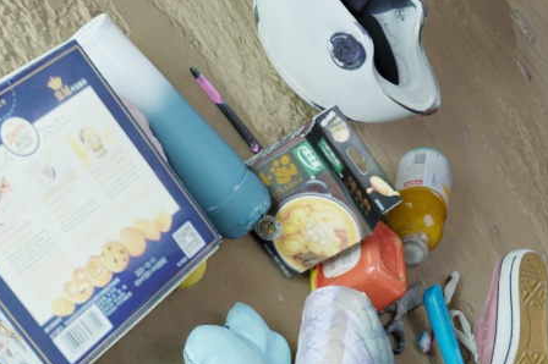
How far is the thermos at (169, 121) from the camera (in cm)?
94.6
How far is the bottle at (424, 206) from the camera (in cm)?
130.1
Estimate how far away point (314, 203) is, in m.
1.01
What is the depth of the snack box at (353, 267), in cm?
109.7
